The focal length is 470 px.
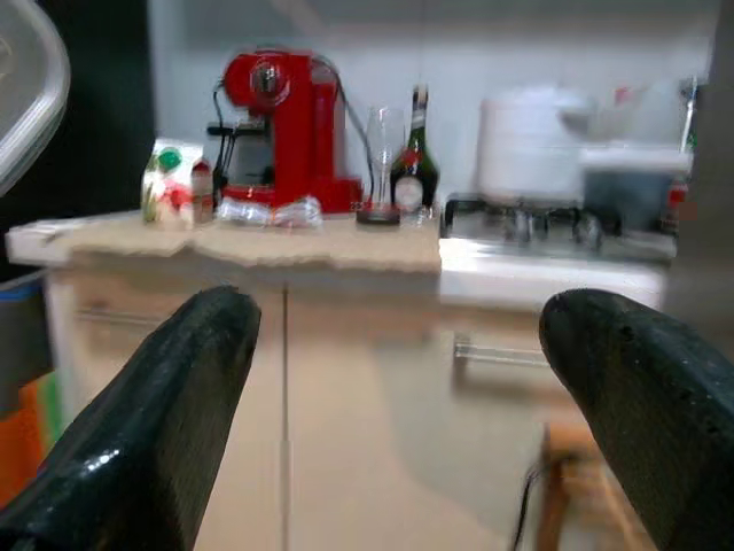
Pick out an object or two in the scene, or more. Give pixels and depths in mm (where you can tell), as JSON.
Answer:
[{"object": "bottle", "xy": [415, 160], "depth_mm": 814}, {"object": "red coffee machine", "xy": [281, 127], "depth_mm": 792}, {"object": "white pot", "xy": [530, 132]}]

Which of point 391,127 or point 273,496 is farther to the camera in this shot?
point 391,127

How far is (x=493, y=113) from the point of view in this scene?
77.4 cm

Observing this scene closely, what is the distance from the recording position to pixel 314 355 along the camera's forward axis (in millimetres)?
504

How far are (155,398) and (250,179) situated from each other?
92.0 cm

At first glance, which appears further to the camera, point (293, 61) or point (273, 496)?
point (293, 61)

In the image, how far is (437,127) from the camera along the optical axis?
0.94 m

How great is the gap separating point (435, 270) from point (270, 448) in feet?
0.93

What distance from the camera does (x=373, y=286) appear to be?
46.2cm

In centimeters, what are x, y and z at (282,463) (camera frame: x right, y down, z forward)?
(-9.4, 22.1, 53.6)

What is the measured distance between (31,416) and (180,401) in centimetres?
62.4

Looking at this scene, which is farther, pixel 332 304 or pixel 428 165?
pixel 428 165

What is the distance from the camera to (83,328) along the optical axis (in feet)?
1.73

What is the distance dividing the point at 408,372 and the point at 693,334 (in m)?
0.43

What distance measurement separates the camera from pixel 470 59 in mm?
895

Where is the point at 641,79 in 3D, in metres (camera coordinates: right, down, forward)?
(0.520, -0.360, 0.858)

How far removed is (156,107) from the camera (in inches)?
39.56

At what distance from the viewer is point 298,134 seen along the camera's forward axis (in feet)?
2.62
